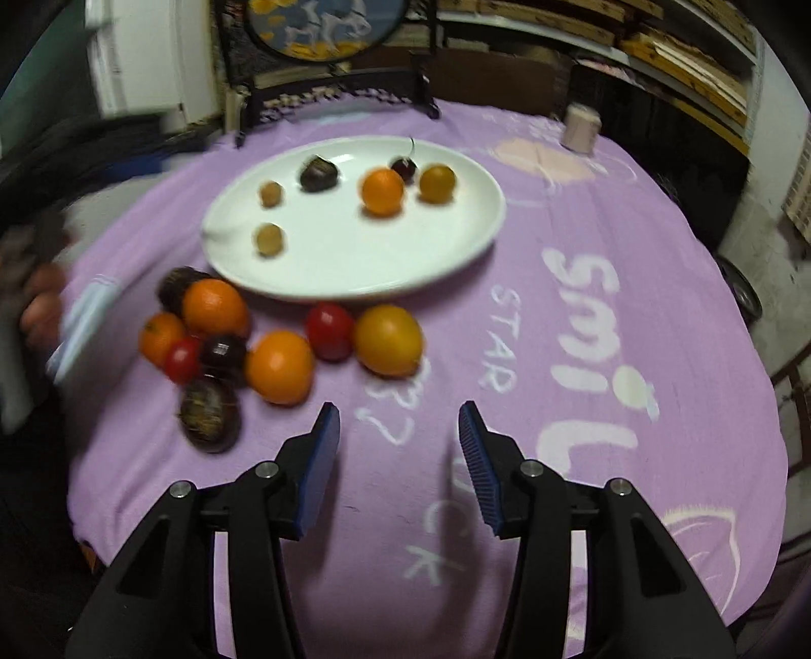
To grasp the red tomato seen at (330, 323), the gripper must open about 2.5 centimeters.
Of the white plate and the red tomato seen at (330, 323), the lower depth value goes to the red tomato.
